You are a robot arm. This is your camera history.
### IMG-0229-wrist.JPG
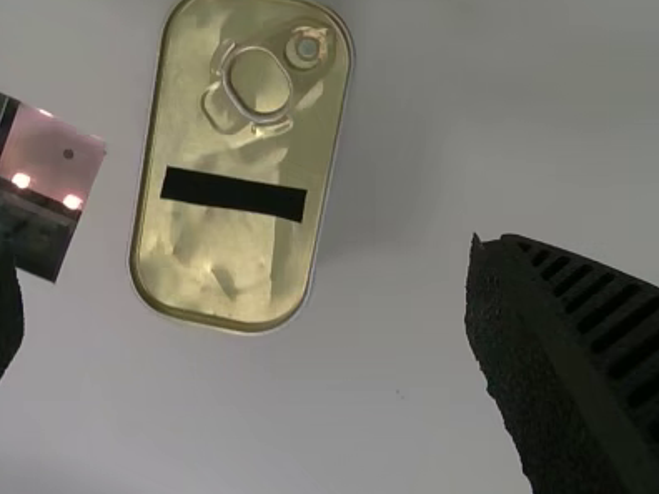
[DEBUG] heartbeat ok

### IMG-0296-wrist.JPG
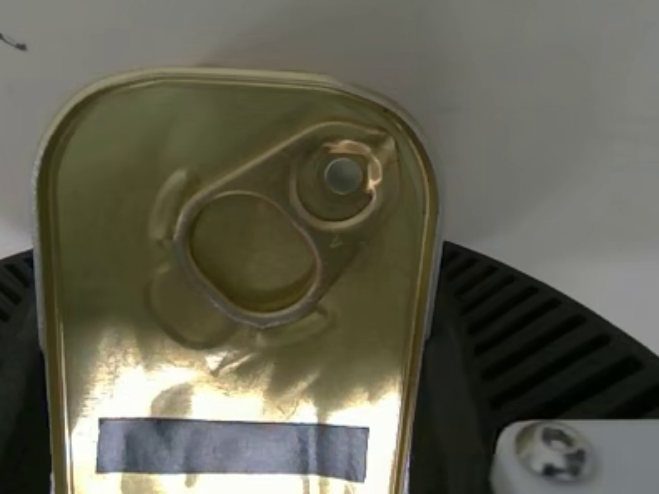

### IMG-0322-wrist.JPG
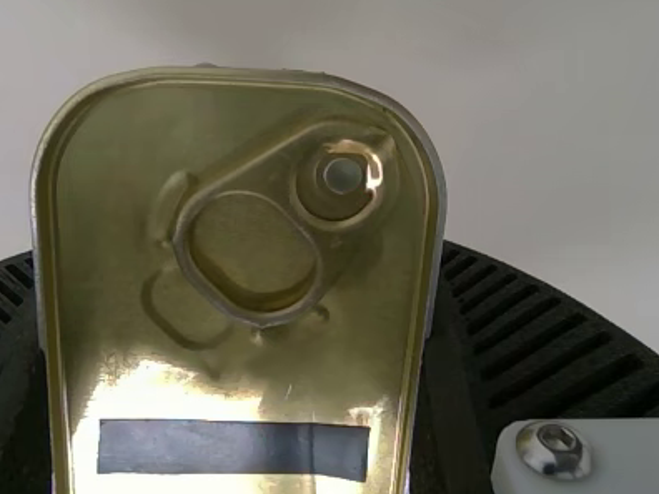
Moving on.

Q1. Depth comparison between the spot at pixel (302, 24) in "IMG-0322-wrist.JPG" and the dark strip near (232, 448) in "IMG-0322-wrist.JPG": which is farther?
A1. spot at pixel (302, 24) in "IMG-0322-wrist.JPG"

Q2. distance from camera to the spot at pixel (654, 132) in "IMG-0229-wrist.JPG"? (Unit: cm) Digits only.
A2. 24.3

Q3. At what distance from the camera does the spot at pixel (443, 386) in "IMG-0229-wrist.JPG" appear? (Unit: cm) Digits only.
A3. 26.1

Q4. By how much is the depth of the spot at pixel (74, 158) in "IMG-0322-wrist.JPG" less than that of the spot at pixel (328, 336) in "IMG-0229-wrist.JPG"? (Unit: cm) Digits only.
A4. 17.3

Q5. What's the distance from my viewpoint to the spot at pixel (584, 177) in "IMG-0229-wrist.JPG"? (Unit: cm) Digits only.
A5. 24.5

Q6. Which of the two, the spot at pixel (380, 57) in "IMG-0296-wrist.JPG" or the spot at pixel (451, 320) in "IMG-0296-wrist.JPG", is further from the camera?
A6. spot at pixel (380, 57) in "IMG-0296-wrist.JPG"

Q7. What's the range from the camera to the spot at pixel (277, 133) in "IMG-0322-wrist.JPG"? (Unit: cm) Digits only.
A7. 8.4

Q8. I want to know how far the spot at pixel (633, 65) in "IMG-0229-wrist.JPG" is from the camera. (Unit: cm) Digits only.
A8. 23.7

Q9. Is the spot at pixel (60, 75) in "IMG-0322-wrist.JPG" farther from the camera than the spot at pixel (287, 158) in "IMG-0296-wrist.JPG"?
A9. Yes

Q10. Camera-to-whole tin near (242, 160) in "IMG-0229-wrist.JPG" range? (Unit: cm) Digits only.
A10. 20.1

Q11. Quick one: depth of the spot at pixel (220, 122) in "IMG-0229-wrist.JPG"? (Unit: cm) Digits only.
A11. 19.9

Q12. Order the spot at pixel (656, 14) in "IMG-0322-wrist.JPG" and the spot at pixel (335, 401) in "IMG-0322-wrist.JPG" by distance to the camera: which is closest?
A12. spot at pixel (335, 401) in "IMG-0322-wrist.JPG"

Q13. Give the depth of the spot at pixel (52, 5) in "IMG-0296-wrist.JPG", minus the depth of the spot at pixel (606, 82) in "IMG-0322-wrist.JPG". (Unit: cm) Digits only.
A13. -7.6

